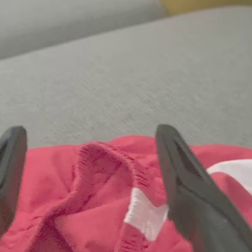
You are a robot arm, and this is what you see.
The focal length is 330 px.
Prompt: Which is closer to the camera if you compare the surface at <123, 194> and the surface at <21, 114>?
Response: surface at <123, 194>

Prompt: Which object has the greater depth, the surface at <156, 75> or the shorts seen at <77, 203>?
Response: surface at <156, 75>

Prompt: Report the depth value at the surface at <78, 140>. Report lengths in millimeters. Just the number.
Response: 270

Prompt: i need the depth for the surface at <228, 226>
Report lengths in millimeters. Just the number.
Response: 73

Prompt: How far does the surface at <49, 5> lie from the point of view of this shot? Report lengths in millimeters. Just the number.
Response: 583

